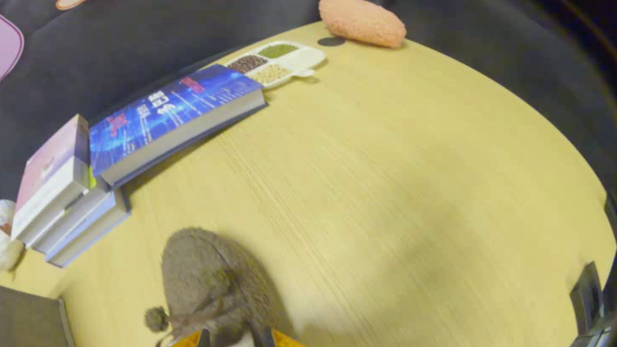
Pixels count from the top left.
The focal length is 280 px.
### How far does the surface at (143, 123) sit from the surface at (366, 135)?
approx 31.2 centimetres

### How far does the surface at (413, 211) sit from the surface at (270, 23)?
approx 73.7 centimetres

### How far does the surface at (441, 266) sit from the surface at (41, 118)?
approx 91.0 centimetres

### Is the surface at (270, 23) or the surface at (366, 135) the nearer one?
the surface at (366, 135)

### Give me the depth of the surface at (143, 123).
It's 35.9 centimetres away.

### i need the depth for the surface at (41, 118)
Around 48.2 centimetres.

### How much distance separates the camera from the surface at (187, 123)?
Its depth is about 34.3 centimetres.

